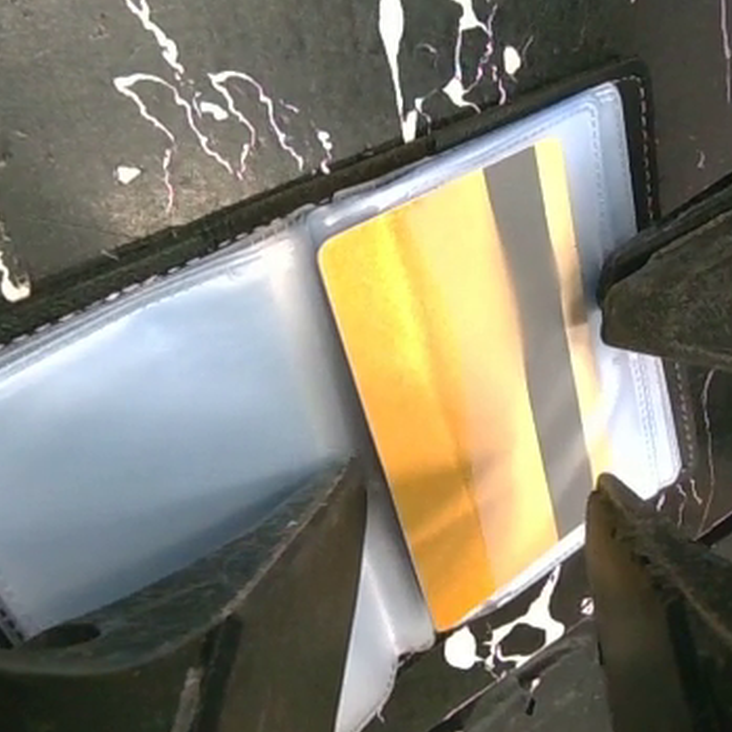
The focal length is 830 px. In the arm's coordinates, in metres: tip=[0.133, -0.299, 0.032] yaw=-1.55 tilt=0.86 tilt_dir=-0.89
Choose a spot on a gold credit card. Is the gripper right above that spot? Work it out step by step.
Gold credit card: at (456, 288)
Going straight down, the gripper lands at: (432, 471)
Error right in the picture ≈ 0.006 m
Error up in the picture ≈ 0.035 m
Picture right, in the arm's axes = (cos(yaw), sin(yaw)) = (cos(-1.55), sin(-1.55)) = (0.021, -1.000)
Picture up, in the arm's axes = (-sin(yaw), cos(yaw)) = (1.000, 0.021)
Move = error right × picture right + error up × picture up = 0.006 × (0.021, -1.000) + 0.035 × (1.000, 0.021) = (0.035, -0.005) m
New position = tip + move = (0.133, -0.299) + (0.035, -0.005) = (0.168, -0.304) m
Length of the move = √(0.035² + (-0.005)²) = 0.035 m
Lined up (within 0.02 m)? 0.035 ≥ 0.02, so no
